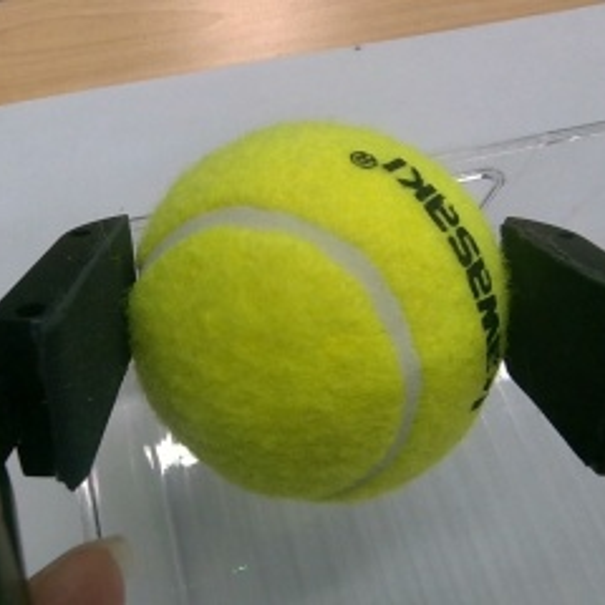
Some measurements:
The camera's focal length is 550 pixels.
How broad is the tennis ball at column 318, row 301? (Unit: cm) No need to be exact. Say it as you would aloud.
six centimetres
